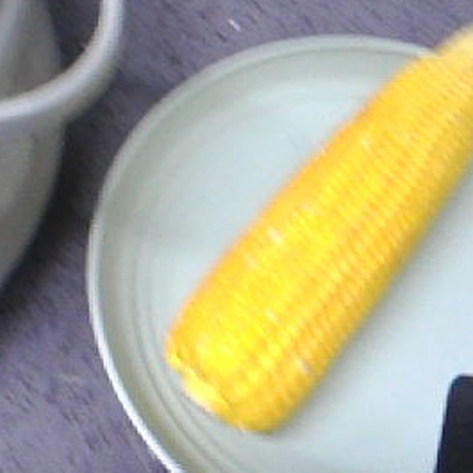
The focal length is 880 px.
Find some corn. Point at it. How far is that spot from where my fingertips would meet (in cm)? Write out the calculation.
Where the fingertips would meet: at (179, 437), depth ≈ 12.0 cm
Corn: at (257, 334), depth ≈ 28.3 cm
Forward = object depth − fingertip depth = 28.3 − 12.0 = 16.3 cm
Right of the fingertips ≈ 2.5 cm
Down from the fingertips ≈ 0.8 cm
Total distance = √(forward² + right² + down²) = √(16.3² + 2.5² + 0.8²) = 16.5 cm
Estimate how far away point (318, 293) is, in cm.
28.9
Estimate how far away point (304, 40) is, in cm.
36.1
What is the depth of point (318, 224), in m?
0.297
